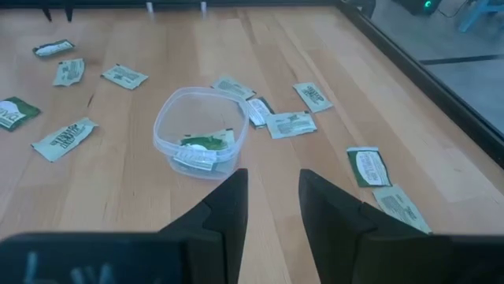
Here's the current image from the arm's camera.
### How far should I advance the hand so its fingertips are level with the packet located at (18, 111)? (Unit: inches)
Roughly 7.8 in.

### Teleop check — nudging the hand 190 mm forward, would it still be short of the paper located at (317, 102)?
yes

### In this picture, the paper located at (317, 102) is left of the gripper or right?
Right, as far as I can tell.

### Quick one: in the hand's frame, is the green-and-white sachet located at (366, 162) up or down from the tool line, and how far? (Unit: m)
In the tool frame, the vertical correction needed to align with the green-and-white sachet located at (366, 162) is 0.068 m down.

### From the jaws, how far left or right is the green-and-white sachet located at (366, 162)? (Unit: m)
0.120 m right, roughly.

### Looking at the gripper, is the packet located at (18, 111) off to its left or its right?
Left, that's it.

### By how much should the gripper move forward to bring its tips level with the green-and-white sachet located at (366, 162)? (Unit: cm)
The green-and-white sachet located at (366, 162) is 16.6 cm ahead.

